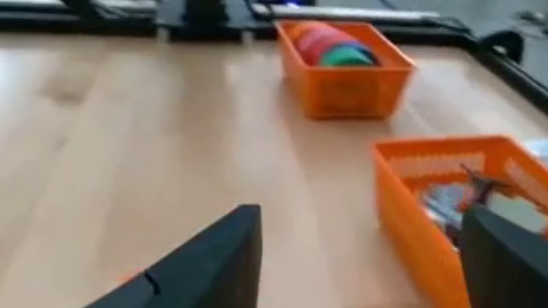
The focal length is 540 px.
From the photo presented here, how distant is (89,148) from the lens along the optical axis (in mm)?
447

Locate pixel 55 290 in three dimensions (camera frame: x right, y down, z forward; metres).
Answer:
(-0.119, 0.074, 0.308)

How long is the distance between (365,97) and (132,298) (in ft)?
1.500

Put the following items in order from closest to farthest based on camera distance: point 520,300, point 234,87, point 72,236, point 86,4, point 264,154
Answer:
point 520,300 < point 72,236 < point 264,154 < point 234,87 < point 86,4

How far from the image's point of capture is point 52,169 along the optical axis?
1.368ft

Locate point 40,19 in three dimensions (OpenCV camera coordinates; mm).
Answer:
(-287, -167, 689)

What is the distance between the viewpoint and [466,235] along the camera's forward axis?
10.1cm

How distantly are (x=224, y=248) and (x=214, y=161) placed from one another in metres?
0.360

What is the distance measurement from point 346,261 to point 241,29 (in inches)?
17.28

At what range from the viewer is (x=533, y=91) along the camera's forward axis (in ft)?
1.966

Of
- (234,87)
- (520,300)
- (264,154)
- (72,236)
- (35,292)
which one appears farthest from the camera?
(234,87)

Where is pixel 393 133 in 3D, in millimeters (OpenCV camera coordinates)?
(113, -20, 504)

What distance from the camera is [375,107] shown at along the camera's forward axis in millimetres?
518

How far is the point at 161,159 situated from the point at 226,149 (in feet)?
0.179

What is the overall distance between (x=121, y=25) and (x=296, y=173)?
0.384 metres

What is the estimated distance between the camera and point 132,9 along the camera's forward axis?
2.429ft

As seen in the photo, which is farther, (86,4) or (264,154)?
(86,4)

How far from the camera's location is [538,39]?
382.9 cm

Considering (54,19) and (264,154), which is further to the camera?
(54,19)

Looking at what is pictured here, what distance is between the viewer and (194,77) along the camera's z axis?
23.32 inches

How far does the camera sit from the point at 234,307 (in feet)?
0.277

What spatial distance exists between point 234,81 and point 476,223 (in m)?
0.508

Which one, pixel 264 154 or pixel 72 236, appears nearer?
pixel 72 236
